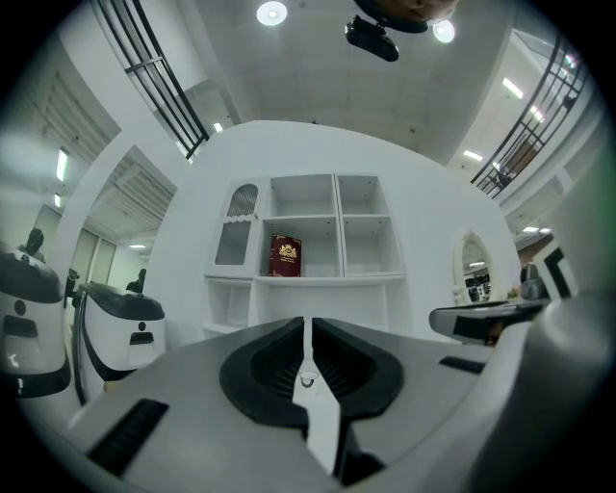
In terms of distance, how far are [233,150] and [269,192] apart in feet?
4.376

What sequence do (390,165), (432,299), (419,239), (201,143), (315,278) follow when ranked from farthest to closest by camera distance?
(201,143) > (390,165) > (419,239) > (432,299) > (315,278)

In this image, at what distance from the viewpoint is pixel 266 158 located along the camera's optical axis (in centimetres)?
139.0

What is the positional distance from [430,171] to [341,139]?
104.1cm

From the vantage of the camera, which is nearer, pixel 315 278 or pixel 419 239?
pixel 315 278

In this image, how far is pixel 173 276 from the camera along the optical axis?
1007 mm

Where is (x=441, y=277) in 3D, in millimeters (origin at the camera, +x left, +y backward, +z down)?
(-926, -790, 221)

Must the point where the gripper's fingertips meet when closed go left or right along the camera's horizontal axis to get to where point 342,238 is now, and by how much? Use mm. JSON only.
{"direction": "right", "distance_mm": 158}

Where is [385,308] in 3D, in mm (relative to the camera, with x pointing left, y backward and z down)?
(-462, -769, 374)

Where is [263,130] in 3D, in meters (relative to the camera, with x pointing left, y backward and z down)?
(0.636, -1.703, -1.649)

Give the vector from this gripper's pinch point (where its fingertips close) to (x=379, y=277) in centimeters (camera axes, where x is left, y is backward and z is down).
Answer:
(-31.2, -49.3, 8.9)

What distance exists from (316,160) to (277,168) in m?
0.380

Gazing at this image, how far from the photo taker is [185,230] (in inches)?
45.97

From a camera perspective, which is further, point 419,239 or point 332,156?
point 332,156

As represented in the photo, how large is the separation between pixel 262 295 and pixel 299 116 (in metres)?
5.305

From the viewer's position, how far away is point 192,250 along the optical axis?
3.493 feet

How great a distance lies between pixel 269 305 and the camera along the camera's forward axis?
83.9 cm

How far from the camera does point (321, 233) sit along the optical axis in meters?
0.910

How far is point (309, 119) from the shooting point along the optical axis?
3.811 meters

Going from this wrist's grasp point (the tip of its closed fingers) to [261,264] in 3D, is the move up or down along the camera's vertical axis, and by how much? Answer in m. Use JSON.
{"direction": "down", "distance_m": 0.041}

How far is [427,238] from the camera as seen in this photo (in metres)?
0.901

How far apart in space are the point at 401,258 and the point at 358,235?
0.347 metres

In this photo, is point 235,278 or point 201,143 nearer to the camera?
point 235,278

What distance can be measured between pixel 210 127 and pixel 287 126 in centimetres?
375.1

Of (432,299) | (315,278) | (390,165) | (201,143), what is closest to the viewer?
(315,278)

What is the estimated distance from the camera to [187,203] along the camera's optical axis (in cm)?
131.6

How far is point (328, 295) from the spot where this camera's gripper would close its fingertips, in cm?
78.1
